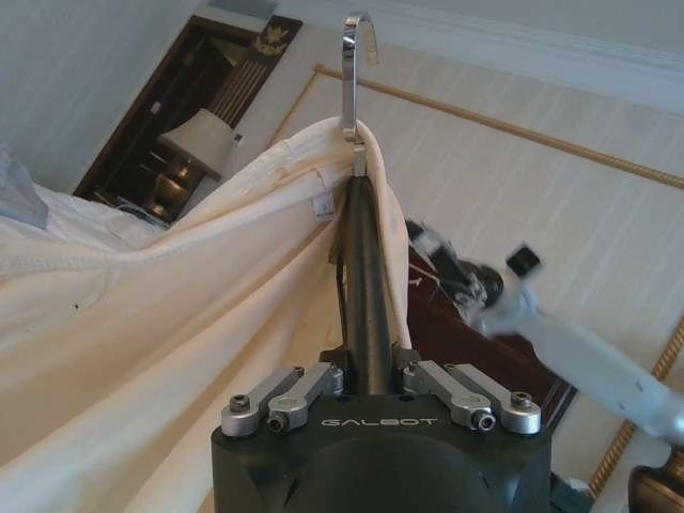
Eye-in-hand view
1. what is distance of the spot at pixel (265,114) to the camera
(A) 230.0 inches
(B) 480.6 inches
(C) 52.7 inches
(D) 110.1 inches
D
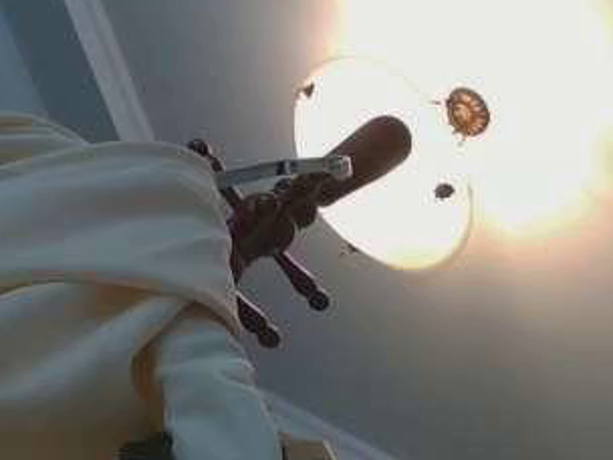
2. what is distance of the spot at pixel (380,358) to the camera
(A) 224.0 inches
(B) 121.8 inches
B
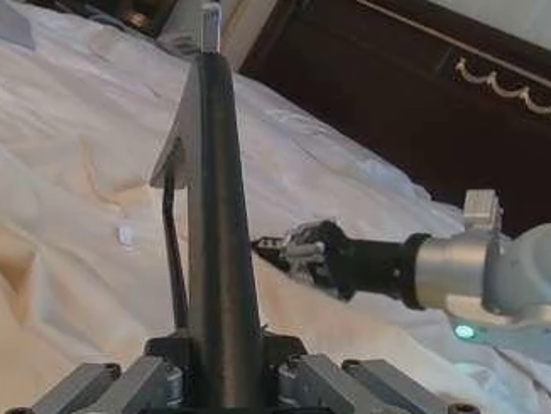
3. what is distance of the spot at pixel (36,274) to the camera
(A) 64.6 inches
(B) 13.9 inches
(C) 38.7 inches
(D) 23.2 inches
B
